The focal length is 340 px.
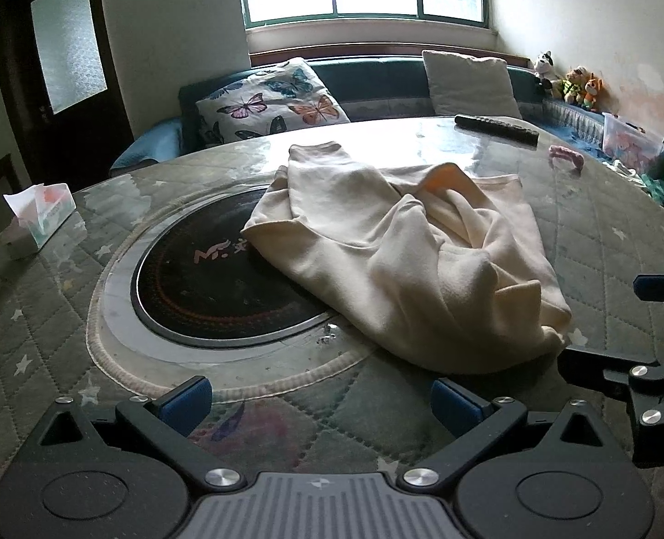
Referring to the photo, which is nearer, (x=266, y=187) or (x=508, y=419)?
(x=508, y=419)

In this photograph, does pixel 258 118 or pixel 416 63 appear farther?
pixel 416 63

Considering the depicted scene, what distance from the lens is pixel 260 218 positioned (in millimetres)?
334

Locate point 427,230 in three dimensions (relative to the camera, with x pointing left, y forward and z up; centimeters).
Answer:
(-5.9, 20.5, 2.5)

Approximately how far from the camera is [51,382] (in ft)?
0.631

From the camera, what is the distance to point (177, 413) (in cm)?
10.5

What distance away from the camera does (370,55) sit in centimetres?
205.2

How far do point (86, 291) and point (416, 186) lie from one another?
34.6 cm

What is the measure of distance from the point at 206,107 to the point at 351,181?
1.444 metres

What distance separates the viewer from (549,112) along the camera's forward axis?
1.827 metres

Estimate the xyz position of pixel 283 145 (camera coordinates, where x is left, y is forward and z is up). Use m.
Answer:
(0.077, 0.528, 0.203)

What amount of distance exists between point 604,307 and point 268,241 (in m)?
0.289

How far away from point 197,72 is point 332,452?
2061 mm

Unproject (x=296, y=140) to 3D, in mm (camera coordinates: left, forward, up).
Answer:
(58, 543, 218)

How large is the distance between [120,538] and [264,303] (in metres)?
0.218

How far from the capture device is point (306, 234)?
28.5 centimetres

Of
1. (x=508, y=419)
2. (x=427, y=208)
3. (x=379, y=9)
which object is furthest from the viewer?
(x=379, y=9)

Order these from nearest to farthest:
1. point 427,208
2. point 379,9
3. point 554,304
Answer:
point 554,304
point 427,208
point 379,9

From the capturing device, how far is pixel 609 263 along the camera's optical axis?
25.2 cm

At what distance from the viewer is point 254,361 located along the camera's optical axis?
208 millimetres

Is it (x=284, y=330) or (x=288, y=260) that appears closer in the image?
(x=284, y=330)

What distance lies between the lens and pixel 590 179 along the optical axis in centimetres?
40.6

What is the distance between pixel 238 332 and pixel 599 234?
0.375 metres
